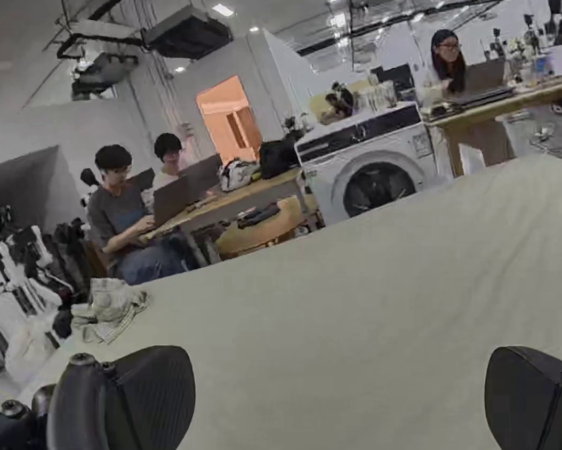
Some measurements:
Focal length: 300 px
what depth is point <239, 9> at
[centimeters]
Point <239, 9> has a depth from the camera of 600.0cm.

depth from camera for point <122, 66>
[centimeters]
The distance between the lens and point <122, 66> is 493.7cm.

what depth is point <530, 160> at
[centimeters]
In camera coordinates, point <530, 160> has a depth of 76.3cm.

Estimate the camera's range to point <311, 432>. [centimeters]
In camera coordinates, point <311, 432> has a depth of 35.5cm.

Which has the lower depth value, point <138, 242> or point <357, 336>?
Comparing point <138, 242> with point <357, 336>, the nearer to the camera is point <357, 336>.

